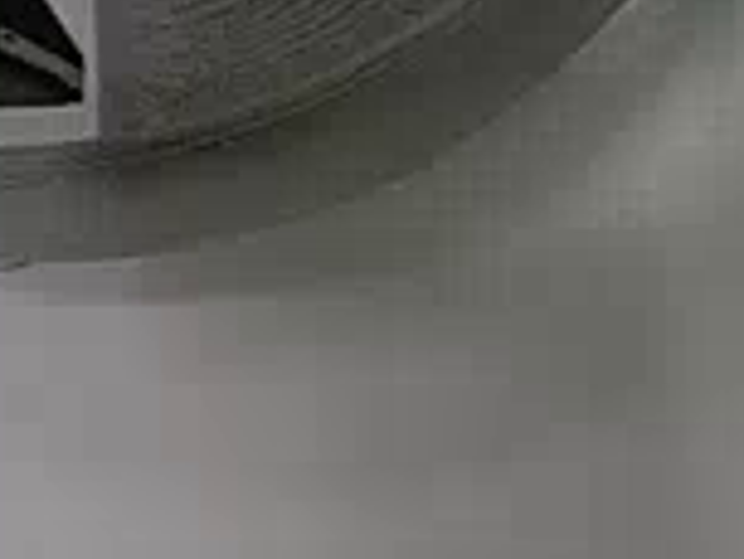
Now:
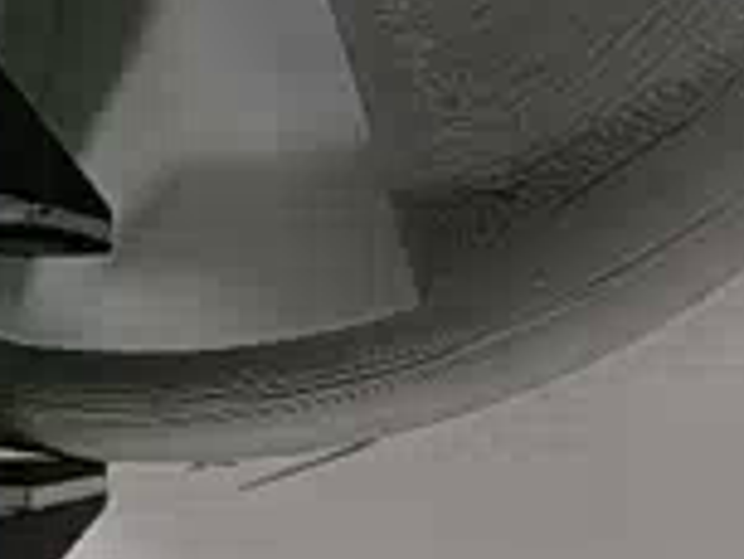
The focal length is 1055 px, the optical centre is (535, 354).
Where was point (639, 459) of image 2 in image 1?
[263, 344]
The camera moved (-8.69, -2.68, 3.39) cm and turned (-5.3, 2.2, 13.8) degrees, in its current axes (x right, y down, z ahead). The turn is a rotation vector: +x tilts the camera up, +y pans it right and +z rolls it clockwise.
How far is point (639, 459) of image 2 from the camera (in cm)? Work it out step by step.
Match in image 1: (263, 344)
Lens distortion: small
With the camera's turn undone = (263, 344) rotated by (5.3, -2.2, -13.8) degrees = (213, 317)
Shift in x = 213 - 639 = -426 px
Pixels from centre = 213 - 535 = -322 px
Depth = (focal length · move right - pixels from centre · move ahead) / shift = (1055 · (-8.69) - (-322) · 3.39) / (-426) = (-9167.95 - (-1091.58)) / (-426) = -8076.37 / (-426) = 19.0 cm
